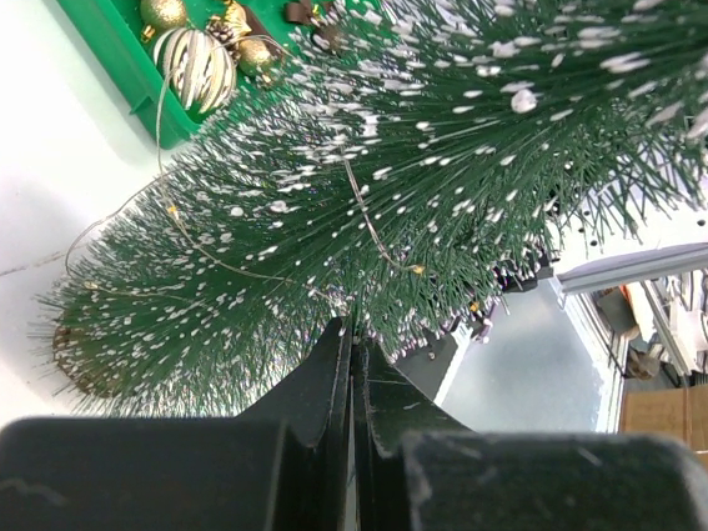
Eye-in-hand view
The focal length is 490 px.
Q: Estimate depth: the spot at (558,297).
A: About 92.9 cm.
Q: what depth is the spot at (309,395) at
A: About 8.7 cm.
Q: Work out how far the spot at (23,188) is from the camera's viewpoint.
A: About 32.8 cm.
Q: Tell me the distance between the camera and the spot at (594,334).
A: About 101.1 cm.
Q: Tell which is farther away: the spot at (65,384) or the spot at (48,516).
A: The spot at (65,384).
Q: Tell me if the spot at (195,231) is beyond 10 cm from the camera. Return a boolean.
A: True
Q: Any idea how far the spot at (309,395) is from the spot at (594,334)?
A: About 106.0 cm.
